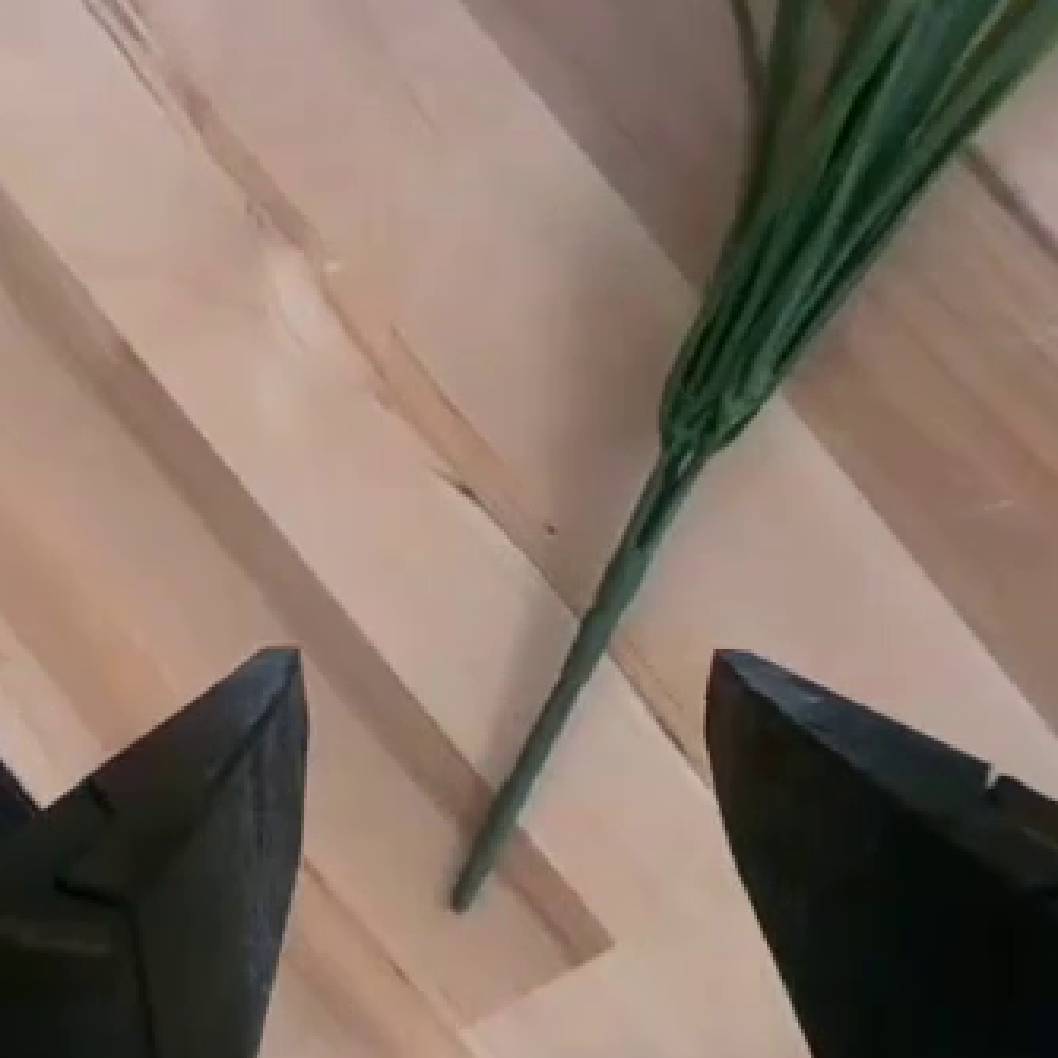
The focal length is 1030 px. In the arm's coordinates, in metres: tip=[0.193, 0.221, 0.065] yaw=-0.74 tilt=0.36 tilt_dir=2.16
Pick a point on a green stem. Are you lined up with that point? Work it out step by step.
Green stem: pixel (676, 467)
Where the gripper would land: (633, 514)
Gap right in the picture: about 0.006 m
Gap up in the picture: about 0.010 m
Picture right, in the arm's axes = (cos(yaw), sin(yaw)) = (cos(-0.74), sin(-0.74)) = (0.738, -0.674)
Picture up, in the arm's axes = (-sin(yaw), cos(yaw)) = (0.674, 0.738)
Move = gap right * picture right + gap up * picture up = 0.006 * (0.738, -0.674) + 0.010 * (0.674, 0.738) = (0.011, 0.003) m
Goal = tip + move = (0.193, 0.221) + (0.011, 0.003) = (0.204, 0.224) m
Length of the move = sqrt(0.011^2 + 0.003^2) = 0.011 m
Lined up (within 0.02 m)? 0.011 < 0.02, so yes
